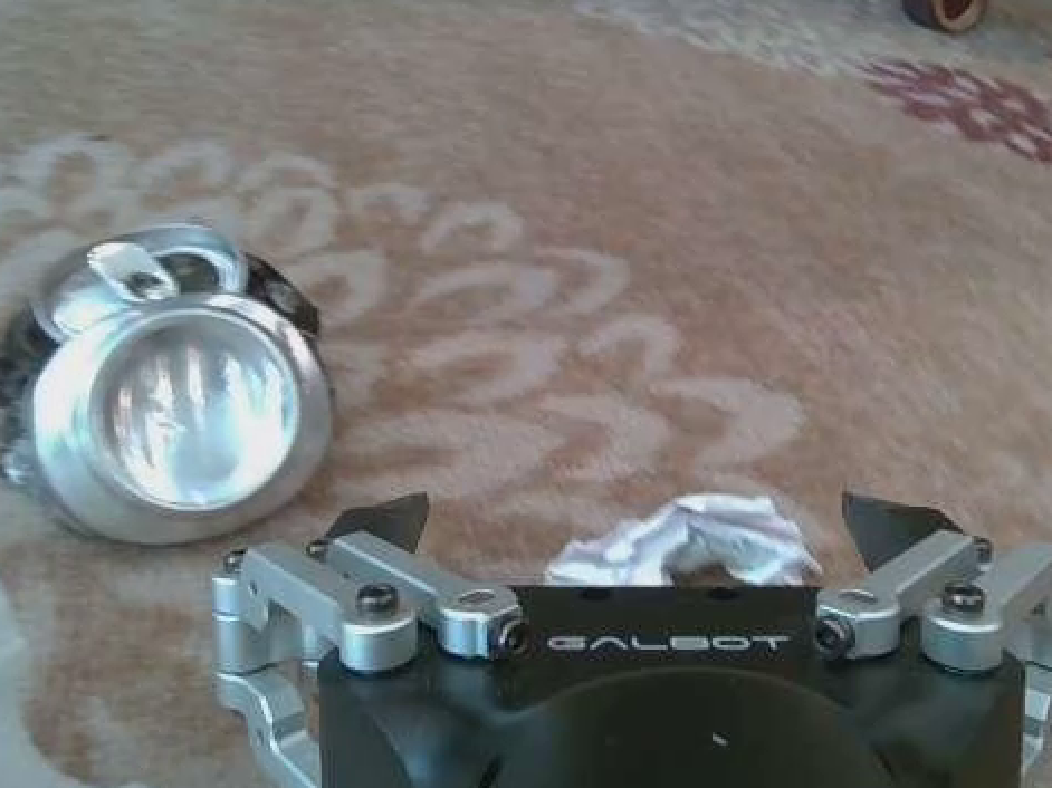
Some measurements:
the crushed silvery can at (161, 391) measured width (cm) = 7.7
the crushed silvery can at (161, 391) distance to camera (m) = 0.201
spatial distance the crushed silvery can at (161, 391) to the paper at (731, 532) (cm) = 14.0
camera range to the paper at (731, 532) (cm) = 21.9
